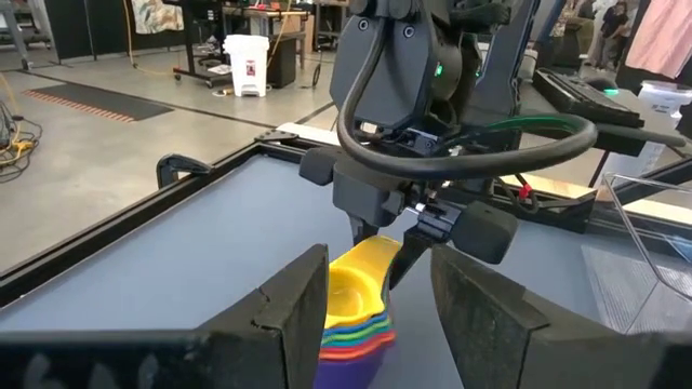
the white bin seen at (245,48) est. width: 0.36m
far object the white bin seen at (245,48) vs the purple cup seen at (340,372): The white bin
the white bin seen at (245,48) longest visible dimension: 0.60m
